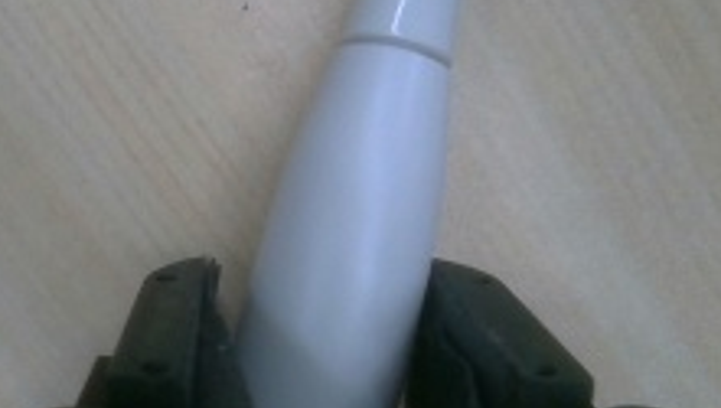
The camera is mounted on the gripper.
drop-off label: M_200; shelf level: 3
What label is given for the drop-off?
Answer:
M_200
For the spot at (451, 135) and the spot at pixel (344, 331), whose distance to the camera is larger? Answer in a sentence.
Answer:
Depth comparison of the spot at (451, 135) and the spot at pixel (344, 331): the farther is the spot at (451, 135).
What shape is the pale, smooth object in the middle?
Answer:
Long, rounded and tapered
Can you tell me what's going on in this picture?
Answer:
A smooth, pale grey-blue tapered object sits between dark gripper fingers above a light wood-grain surface.
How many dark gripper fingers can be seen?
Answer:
Two
